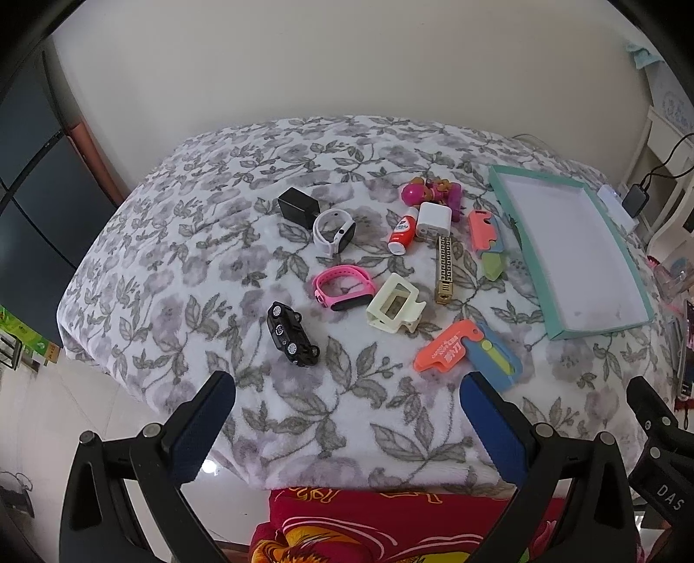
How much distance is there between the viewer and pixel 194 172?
505 mm

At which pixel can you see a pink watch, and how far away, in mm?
[343,288], 293 mm

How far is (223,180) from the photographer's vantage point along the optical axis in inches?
18.11

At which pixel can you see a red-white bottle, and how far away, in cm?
(402, 232), 29.9 cm

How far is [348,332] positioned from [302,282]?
8.3 cm

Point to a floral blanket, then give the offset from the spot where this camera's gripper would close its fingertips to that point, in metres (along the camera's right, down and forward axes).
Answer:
(182, 243), offset (-0.266, -0.124, 0.241)

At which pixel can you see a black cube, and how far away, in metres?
(298, 207), 0.321 metres

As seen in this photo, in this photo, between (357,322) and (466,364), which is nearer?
(466,364)

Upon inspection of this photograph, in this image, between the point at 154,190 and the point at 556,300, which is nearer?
the point at 556,300

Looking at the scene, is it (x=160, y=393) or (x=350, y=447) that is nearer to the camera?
(x=350, y=447)

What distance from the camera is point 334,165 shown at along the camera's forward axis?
0.425m

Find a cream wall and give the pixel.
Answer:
(347, 65)

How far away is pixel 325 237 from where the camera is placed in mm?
324

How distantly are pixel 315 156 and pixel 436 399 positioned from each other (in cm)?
45.6

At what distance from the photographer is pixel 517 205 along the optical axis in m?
0.360

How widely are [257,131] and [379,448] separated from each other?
0.727 meters

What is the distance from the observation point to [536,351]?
228mm

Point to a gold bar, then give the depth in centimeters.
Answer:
[443,271], 26.8 centimeters

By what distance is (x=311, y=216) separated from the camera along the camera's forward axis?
330mm

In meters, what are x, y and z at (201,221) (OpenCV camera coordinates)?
(-0.246, -0.130, 0.393)

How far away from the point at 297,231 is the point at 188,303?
6.95 inches

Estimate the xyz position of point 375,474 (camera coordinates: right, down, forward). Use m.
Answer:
(0.025, 0.150, 0.189)

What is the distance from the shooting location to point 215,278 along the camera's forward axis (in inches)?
12.69
